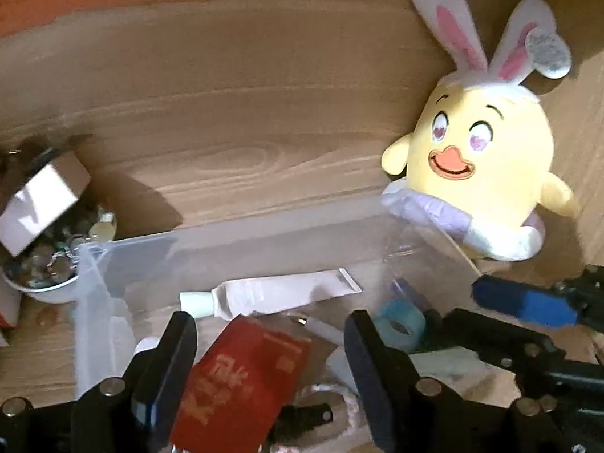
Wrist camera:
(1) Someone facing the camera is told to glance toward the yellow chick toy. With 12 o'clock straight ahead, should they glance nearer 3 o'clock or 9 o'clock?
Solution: 9 o'clock
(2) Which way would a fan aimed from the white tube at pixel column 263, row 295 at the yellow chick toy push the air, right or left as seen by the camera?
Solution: right
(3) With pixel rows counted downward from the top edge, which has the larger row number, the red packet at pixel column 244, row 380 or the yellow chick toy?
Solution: the red packet
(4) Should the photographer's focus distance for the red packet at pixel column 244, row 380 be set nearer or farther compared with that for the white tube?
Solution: nearer
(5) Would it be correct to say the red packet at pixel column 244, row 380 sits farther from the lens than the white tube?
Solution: no
